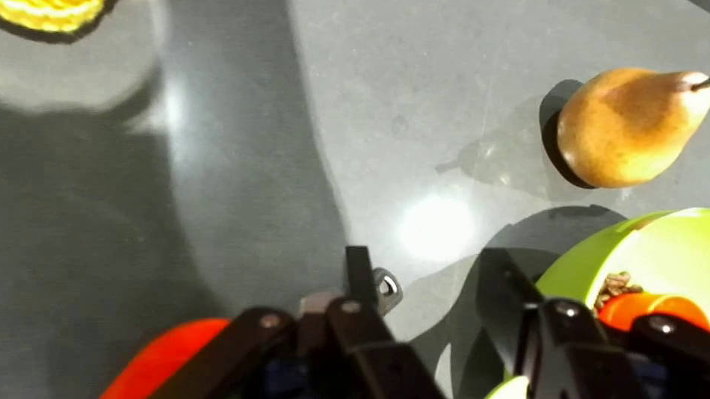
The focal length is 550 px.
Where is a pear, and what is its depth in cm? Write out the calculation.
Position in the image: (631, 115)
Endpoints: (558, 124), (694, 132)
Apparent span = √((694 − 558)² + (132 − 124)²) = 136 px
Actual span ≈ 7.2 cm
Distance from the camera = focal length × actual span / apparent span = 550 × 7.2 / 136 = 29.1 cm
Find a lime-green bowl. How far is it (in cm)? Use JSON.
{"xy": [708, 255], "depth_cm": 31.4}
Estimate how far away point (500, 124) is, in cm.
33.6
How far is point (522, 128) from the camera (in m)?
0.34
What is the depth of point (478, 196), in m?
0.32
